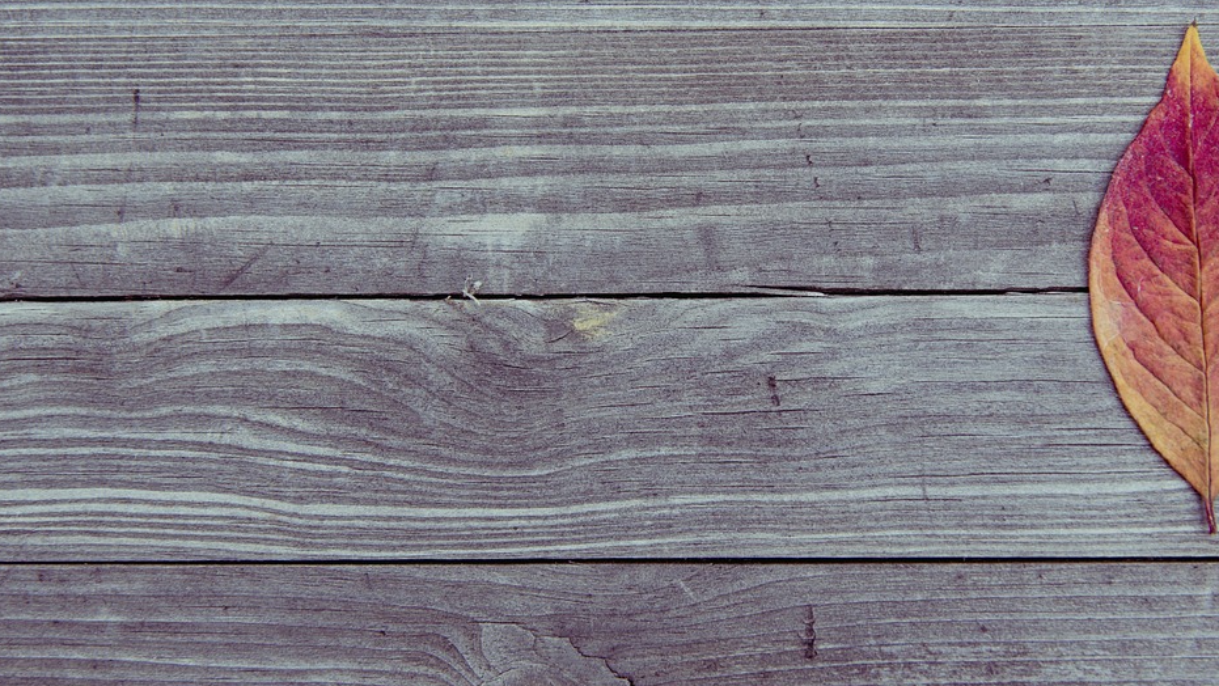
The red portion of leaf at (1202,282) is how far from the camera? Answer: 178 mm.
